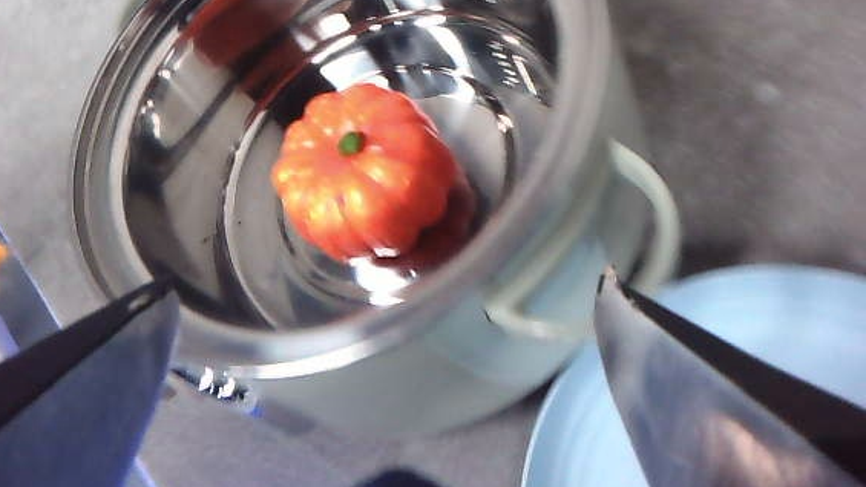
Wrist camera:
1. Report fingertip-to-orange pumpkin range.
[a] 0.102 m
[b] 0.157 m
b
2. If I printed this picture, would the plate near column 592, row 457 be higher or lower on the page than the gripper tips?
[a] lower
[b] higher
a
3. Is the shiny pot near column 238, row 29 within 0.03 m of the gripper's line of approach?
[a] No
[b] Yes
a
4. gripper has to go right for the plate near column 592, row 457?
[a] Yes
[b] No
a
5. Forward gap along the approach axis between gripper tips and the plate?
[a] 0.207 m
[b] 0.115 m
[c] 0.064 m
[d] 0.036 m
b
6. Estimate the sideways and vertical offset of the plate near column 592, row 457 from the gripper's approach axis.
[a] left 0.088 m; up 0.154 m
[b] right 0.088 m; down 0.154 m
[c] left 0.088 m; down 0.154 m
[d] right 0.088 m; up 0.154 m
b
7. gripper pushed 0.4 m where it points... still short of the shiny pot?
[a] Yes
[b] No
b
